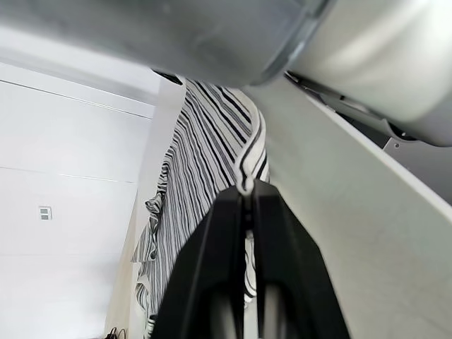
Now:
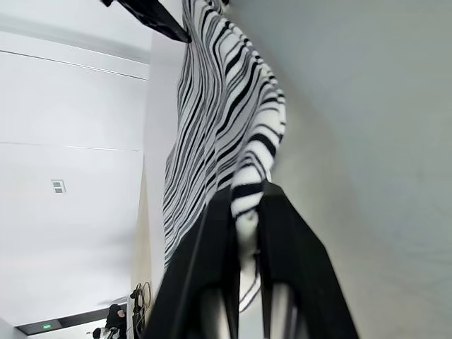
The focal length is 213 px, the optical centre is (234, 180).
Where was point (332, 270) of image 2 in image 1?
on the gripper
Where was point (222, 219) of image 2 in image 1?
on the gripper
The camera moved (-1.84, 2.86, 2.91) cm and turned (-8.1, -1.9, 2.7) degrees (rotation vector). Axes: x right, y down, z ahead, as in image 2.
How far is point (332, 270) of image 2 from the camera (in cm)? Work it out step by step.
Match in image 1: it moves with the camera, so can't triangulate
Depth by eye ≈ 5.7 cm
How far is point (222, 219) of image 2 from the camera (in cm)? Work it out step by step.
Match in image 1: it moves with the camera, so can't triangulate
Depth by eye ≈ 6.4 cm
